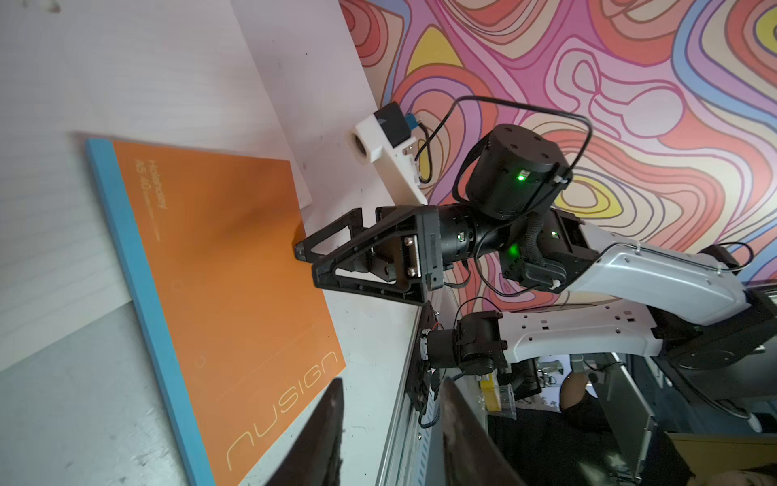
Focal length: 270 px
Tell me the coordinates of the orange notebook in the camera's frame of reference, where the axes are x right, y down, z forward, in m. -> [-0.135, -0.017, 0.196]
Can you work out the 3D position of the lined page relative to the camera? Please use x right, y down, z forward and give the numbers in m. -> [-0.164, -0.105, 0.180]
